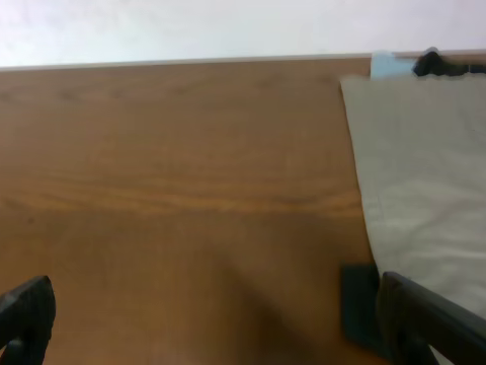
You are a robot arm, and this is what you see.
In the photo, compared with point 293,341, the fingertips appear higher.
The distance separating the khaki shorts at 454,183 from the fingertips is 33 cm.
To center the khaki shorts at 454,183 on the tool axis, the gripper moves 24 cm right and 6 cm down.
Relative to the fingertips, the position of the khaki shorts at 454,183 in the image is higher.
